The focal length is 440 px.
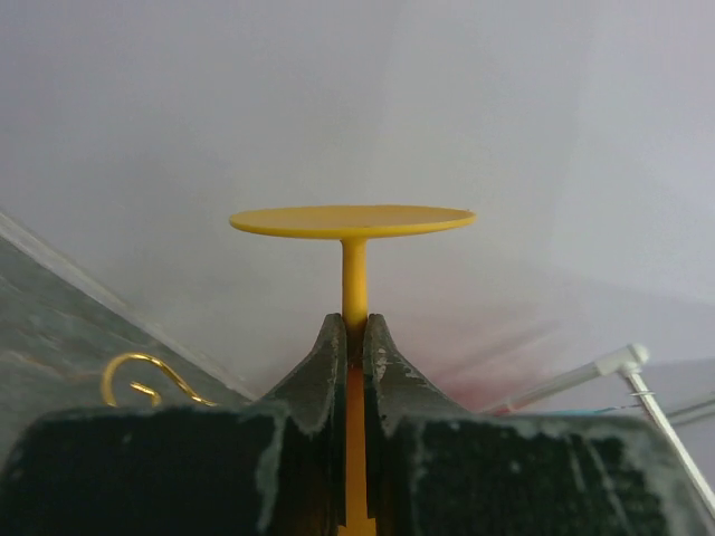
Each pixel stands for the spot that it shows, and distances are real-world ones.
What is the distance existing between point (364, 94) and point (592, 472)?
0.446 m

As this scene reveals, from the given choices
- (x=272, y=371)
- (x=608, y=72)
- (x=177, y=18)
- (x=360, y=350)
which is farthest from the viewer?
(x=272, y=371)

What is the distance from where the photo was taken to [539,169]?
1.598 ft

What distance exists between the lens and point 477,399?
2.469 feet

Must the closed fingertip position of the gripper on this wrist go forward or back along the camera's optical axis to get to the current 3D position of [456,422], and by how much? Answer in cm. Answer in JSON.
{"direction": "back", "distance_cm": 11.6}

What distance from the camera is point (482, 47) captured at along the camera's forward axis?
410mm

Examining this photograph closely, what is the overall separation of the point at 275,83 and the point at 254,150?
0.075m

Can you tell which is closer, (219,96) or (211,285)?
(219,96)

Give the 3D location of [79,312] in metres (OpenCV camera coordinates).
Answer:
(-0.361, 0.057, 0.547)

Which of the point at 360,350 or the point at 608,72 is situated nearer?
the point at 360,350

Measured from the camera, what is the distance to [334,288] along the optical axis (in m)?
0.585

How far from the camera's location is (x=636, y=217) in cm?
53.3

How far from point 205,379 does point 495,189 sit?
1.643 ft

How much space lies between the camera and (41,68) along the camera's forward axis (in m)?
0.420

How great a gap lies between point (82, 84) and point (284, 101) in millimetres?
201

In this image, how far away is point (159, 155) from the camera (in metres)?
0.471

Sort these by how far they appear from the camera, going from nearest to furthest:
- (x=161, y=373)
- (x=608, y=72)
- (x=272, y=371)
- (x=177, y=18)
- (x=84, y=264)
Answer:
(x=177, y=18), (x=608, y=72), (x=84, y=264), (x=161, y=373), (x=272, y=371)

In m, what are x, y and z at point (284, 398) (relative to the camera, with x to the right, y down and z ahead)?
(-0.015, 0.024, 0.082)

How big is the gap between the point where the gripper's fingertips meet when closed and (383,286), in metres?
0.436

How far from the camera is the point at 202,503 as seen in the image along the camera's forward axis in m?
0.030

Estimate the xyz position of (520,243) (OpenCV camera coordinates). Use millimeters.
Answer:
(197, -30, 550)

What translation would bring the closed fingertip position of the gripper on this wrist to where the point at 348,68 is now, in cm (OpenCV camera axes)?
(-1.3, -21.2, 27.1)

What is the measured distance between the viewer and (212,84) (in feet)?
1.404

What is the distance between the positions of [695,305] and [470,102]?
485 millimetres

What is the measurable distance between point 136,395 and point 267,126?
38.2 centimetres

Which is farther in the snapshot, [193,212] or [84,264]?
[84,264]

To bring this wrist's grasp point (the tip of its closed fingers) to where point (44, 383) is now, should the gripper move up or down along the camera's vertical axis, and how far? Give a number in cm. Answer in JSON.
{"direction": "down", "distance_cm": 10.9}
